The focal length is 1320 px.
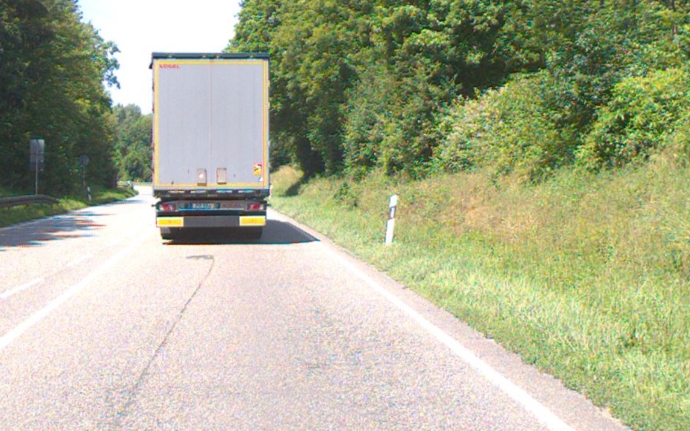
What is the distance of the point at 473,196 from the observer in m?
34.6

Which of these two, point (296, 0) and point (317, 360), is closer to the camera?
point (317, 360)

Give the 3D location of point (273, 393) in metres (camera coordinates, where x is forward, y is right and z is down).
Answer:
(9.40, -0.51, 1.20)

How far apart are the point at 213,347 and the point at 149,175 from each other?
16328 mm

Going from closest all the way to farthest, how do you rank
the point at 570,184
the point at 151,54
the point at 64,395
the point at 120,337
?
the point at 64,395 → the point at 120,337 → the point at 570,184 → the point at 151,54

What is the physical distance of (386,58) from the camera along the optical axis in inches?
2041

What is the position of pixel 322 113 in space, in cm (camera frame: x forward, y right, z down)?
(7515, -134, -556)

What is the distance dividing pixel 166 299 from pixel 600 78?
12.5 m

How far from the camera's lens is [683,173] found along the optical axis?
815 inches

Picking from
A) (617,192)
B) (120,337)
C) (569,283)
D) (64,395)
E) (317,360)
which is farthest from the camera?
(617,192)

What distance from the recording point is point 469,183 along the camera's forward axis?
3718 cm

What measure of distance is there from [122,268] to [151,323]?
810cm

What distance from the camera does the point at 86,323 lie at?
13493mm

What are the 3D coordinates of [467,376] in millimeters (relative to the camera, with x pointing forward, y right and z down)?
(10349, 947, 1189)

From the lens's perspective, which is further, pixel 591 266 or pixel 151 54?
pixel 151 54

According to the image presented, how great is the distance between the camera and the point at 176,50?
27503mm

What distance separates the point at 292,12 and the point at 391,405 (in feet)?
214

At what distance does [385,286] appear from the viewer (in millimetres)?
18382

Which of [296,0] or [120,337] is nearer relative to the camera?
[120,337]

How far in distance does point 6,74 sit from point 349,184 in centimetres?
1715

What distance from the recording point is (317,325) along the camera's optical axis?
13.7 meters

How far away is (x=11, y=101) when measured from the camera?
66197 millimetres

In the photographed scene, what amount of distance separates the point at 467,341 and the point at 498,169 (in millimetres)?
22621
